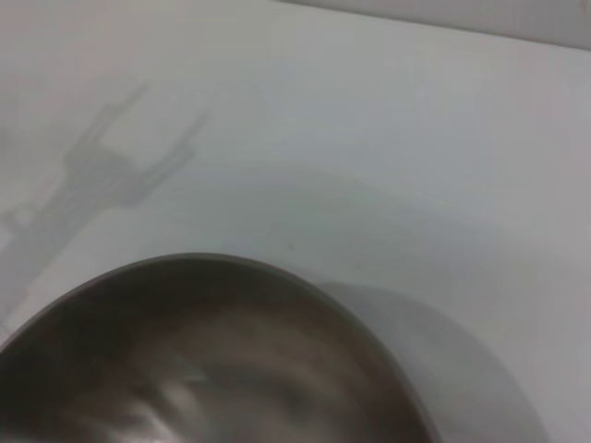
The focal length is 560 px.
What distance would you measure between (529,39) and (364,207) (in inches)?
6.32

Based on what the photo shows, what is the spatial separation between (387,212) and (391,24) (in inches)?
6.10

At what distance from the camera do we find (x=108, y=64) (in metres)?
0.445

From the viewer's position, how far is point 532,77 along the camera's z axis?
0.354m

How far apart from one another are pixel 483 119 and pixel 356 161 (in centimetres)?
8.2

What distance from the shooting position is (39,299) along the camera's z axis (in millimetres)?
353

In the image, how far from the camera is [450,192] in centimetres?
33.2

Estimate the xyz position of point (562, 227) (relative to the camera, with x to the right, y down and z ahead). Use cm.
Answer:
(14.2, 0.3, 30.7)

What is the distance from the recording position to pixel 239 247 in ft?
1.124

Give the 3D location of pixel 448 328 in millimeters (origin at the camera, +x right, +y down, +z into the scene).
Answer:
(76, 54, 290)

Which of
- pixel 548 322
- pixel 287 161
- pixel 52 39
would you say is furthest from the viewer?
pixel 52 39

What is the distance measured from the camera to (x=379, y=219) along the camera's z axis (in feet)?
1.098

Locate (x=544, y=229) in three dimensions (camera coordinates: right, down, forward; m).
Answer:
(0.133, 0.004, 0.309)

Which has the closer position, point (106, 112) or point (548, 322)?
point (548, 322)

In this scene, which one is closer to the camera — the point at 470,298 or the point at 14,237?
the point at 470,298

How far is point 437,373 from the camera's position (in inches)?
11.03

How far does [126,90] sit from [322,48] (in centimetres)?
15.1

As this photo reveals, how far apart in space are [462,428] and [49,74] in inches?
15.91

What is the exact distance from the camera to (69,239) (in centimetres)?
37.1

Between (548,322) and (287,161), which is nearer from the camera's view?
(548,322)

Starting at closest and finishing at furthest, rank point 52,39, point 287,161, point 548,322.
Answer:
point 548,322 < point 287,161 < point 52,39

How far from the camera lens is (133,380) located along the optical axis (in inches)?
11.94

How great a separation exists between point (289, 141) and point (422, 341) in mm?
159
